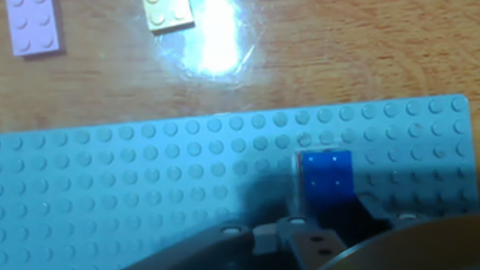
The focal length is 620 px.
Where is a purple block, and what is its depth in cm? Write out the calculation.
Pixel: (35, 35)
Edge pixels: (8, 12), (53, 5)
Size in the image = sqrt((53 - 8)^2 + (12 - 5)^2) = 46 px
Real size ≈ 1.6 cm
Depth = focal length * real size / size in the image = 620 * 1.6 / 46 = 21.6 cm
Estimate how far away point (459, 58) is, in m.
0.23
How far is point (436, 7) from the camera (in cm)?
23.1
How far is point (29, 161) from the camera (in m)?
0.22
